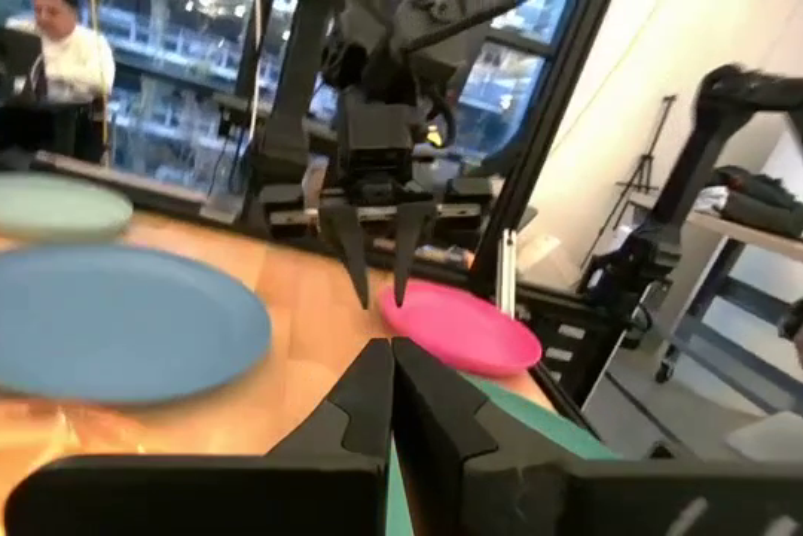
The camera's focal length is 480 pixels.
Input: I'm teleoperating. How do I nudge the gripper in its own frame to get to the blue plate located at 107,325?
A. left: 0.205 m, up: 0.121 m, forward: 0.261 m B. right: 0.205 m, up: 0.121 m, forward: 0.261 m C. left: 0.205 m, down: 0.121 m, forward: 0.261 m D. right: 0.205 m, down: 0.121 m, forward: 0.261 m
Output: C
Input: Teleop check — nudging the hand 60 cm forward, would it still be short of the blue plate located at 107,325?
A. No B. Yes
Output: A
